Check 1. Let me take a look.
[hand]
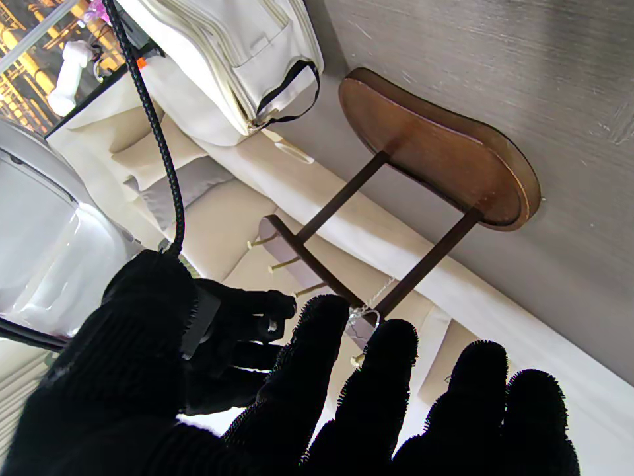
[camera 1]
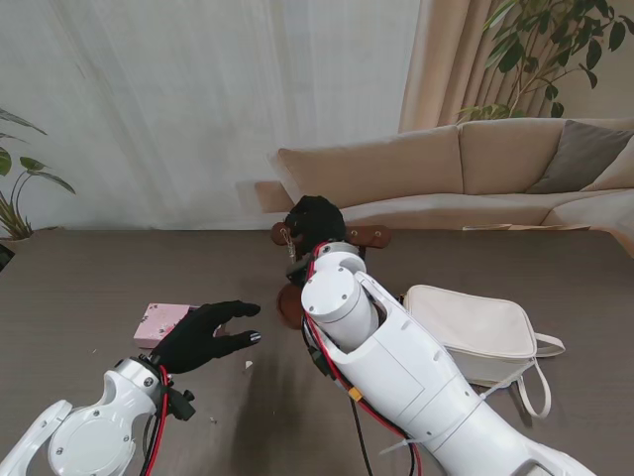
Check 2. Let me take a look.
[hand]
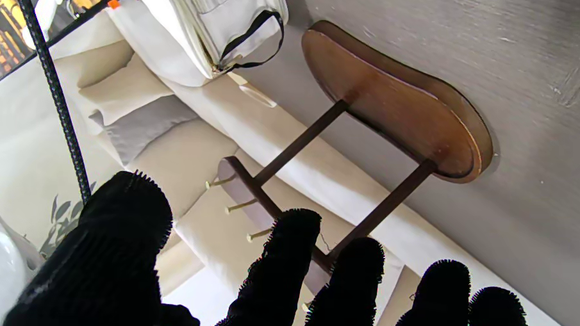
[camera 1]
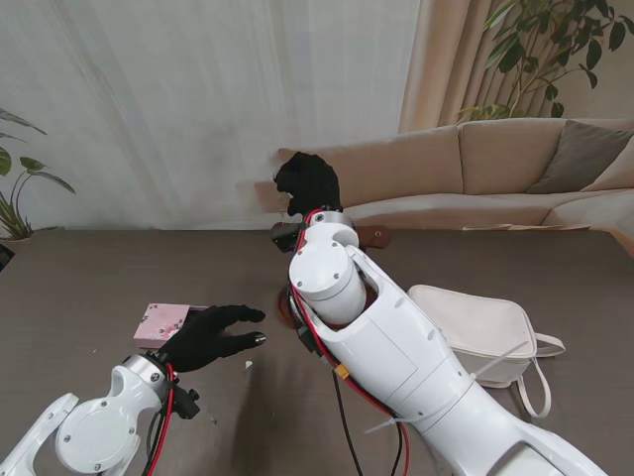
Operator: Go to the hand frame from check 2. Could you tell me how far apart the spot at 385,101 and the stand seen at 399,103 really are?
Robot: About 2.3 centimetres
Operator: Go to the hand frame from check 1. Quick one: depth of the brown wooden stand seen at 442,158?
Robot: About 33.1 centimetres
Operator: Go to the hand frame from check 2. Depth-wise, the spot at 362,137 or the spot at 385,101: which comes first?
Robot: The spot at 385,101
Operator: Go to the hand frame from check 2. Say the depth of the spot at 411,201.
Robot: About 51.5 centimetres
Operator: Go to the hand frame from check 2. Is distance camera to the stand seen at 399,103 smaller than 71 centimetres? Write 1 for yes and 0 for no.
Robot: 1
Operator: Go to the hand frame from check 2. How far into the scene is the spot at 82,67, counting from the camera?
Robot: About 73.4 centimetres
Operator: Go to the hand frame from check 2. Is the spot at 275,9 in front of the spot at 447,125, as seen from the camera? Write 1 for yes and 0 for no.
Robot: 0
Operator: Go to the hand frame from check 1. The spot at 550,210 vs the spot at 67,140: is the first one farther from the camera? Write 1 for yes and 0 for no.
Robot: 0
